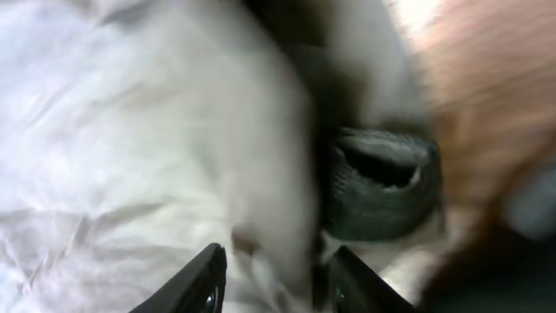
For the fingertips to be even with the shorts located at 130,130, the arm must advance 7.6 centimeters.
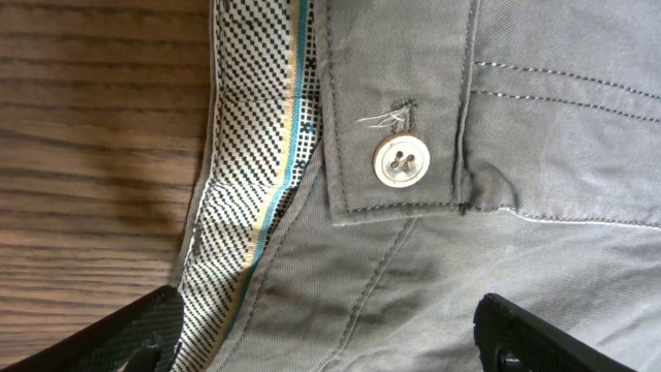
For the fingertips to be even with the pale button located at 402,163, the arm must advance 2.4 centimeters.
